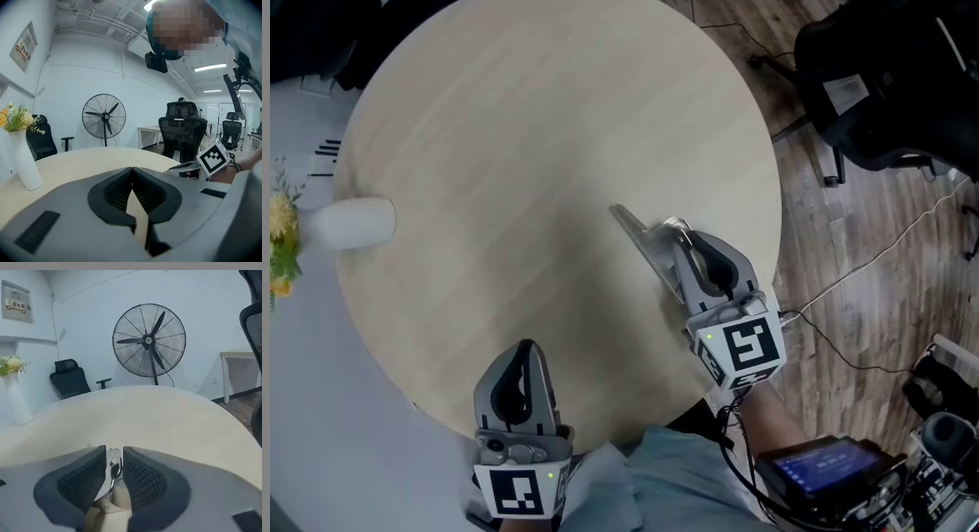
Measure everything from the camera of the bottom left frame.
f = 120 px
* **camera-to-spot at pixel [116, 325] distance:** 114 centimetres
* **spatial distance the spot at pixel [187, 344] to the spot at pixel [40, 393]:** 209 centimetres
* **the spot at pixel [64, 335]/the spot at pixel [141, 393] farther from lens:** the spot at pixel [64, 335]
* **measured distance the spot at pixel [64, 335] to the spot at pixel [191, 333]:** 197 centimetres
* **how much farther the spot at pixel [187, 344] is than the spot at pixel [40, 393]:** 31 centimetres
* **the spot at pixel [116, 325]–the spot at pixel [141, 393] distance:** 103 centimetres
* **camera depth of the spot at pixel [77, 340]:** 153 centimetres
